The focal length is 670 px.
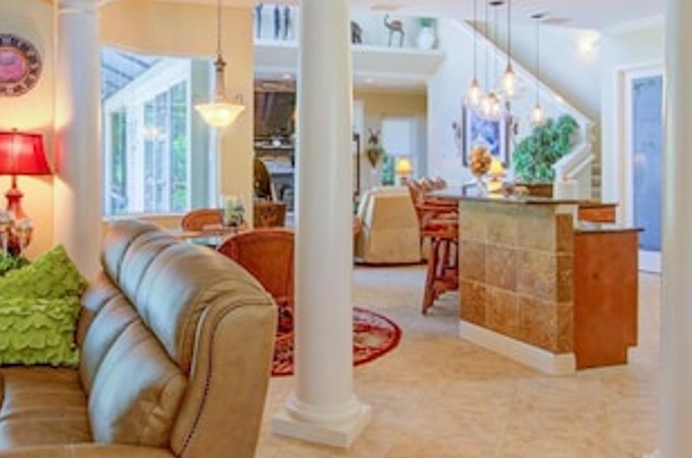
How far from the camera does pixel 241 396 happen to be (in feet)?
5.54

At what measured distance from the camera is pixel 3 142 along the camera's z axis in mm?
3685

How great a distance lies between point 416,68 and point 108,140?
7.20 m

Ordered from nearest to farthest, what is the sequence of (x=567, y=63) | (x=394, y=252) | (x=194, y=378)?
(x=194, y=378)
(x=394, y=252)
(x=567, y=63)

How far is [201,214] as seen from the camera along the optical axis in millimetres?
5884

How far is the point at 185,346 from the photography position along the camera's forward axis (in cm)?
172

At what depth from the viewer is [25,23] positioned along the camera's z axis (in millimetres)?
3904

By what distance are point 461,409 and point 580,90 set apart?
25.6ft

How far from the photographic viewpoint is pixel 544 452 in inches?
131

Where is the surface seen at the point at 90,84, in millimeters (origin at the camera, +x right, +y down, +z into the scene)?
(-1630, -923, 3992)

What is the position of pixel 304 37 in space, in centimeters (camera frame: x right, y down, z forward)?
(-21, -93, 316)

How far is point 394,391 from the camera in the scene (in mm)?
3990

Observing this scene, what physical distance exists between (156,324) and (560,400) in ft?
9.00

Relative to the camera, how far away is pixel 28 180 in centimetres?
401

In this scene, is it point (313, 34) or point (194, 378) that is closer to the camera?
point (194, 378)

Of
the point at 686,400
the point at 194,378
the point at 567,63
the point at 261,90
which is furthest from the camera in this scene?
the point at 261,90

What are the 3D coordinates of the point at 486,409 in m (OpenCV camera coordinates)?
(0.71, 0.95, 3.82)

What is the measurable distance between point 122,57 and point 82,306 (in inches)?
180

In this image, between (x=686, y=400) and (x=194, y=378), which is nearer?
(x=194, y=378)

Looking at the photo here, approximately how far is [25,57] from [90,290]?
191 centimetres

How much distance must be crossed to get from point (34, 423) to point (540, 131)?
9.30 meters

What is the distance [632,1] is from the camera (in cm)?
737

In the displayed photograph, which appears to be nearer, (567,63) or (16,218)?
(16,218)
